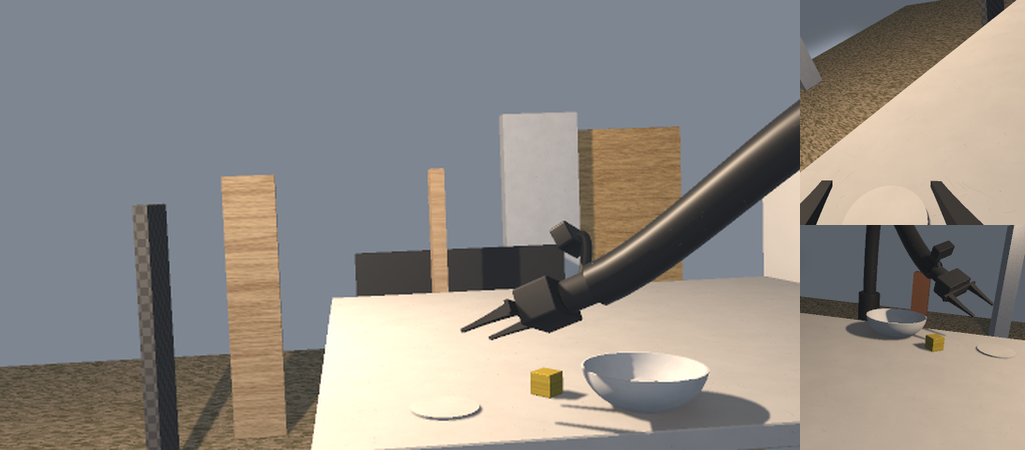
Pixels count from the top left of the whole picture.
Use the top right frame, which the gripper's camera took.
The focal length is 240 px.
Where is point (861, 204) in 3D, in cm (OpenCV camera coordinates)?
(-5.7, 10.2, 25.8)

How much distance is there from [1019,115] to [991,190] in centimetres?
12.4

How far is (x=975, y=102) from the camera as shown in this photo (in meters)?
0.372

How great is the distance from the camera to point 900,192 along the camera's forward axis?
0.852ft

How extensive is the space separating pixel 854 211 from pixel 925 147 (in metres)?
0.120

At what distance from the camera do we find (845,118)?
2281 mm

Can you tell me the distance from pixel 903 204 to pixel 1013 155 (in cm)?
13.0

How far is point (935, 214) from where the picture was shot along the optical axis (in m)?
0.235

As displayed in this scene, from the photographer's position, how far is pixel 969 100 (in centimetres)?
38.0

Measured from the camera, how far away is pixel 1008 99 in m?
0.359

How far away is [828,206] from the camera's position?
10.62 inches

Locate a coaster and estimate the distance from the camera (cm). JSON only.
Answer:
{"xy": [887, 209], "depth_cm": 24.5}

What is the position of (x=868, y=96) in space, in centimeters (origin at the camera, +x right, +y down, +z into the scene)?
(-48.1, -17.4, 253.9)

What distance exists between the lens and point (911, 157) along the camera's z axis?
307mm
